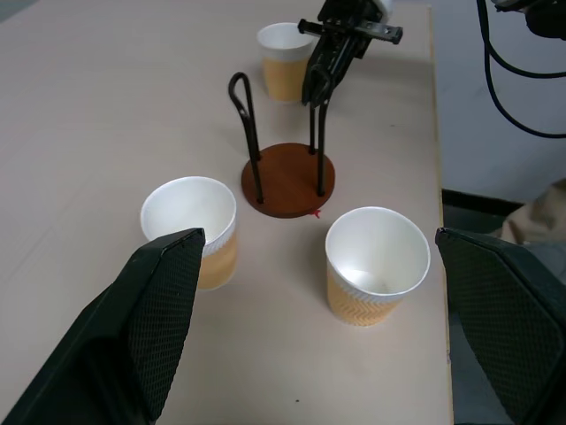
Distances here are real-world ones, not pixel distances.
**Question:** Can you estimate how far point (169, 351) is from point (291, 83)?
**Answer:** 43.0 centimetres

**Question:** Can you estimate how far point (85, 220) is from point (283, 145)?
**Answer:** 23.7 centimetres

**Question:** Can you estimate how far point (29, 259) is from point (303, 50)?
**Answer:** 37.9 centimetres

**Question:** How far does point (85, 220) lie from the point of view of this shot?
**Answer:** 36.9 centimetres

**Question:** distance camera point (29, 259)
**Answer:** 34.1 centimetres

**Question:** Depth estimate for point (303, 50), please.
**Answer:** 42.0 centimetres

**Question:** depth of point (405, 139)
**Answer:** 43.5 centimetres

